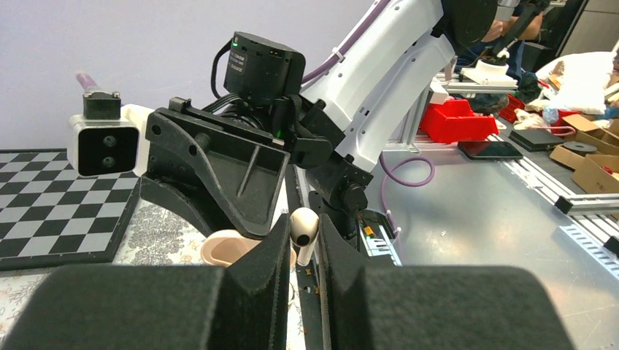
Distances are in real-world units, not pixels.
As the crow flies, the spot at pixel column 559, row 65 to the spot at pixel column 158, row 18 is 369.2 cm.
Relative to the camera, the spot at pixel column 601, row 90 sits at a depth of 274.7 cm.
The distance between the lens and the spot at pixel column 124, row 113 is 24.6 cm.
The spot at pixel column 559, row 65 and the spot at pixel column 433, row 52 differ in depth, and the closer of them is the spot at pixel column 433, row 52.
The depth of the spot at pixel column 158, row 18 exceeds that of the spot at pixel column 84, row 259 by 14.7 cm.
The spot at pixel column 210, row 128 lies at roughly 22.1 cm from the camera.
